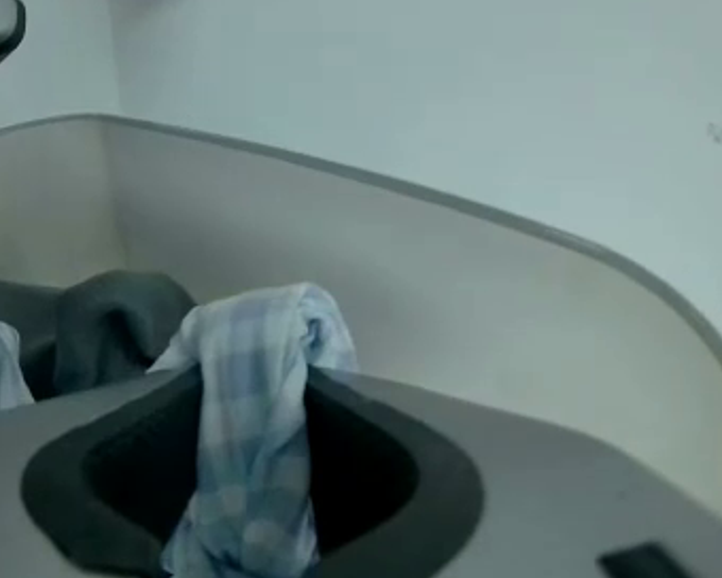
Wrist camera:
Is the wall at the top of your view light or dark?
Light
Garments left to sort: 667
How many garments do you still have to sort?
667 garments
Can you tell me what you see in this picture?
A blue and white checked cloth is draped over a grey edge with a dark opening, with some dark grey fabric lying behind it.
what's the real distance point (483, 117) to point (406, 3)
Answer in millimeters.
84 millimetres
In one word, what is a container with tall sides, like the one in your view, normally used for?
Storage
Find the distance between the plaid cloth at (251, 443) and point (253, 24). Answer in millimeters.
266 millimetres
